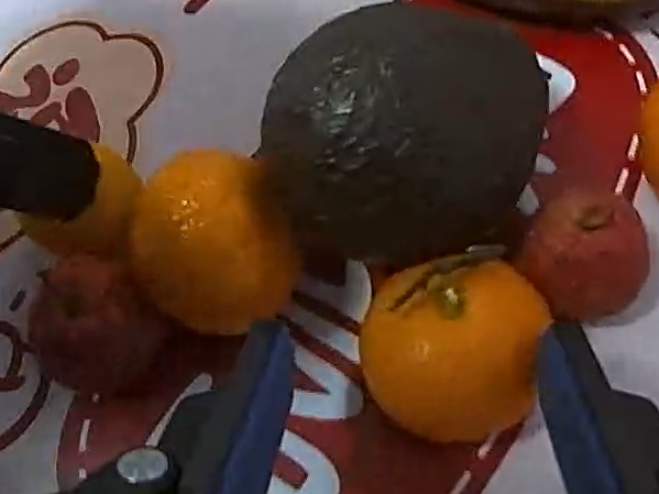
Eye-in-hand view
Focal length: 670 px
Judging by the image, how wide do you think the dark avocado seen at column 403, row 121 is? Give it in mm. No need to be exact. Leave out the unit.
55
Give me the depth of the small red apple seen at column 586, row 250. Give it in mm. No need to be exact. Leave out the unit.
141
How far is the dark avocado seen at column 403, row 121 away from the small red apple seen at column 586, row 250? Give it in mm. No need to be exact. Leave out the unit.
51
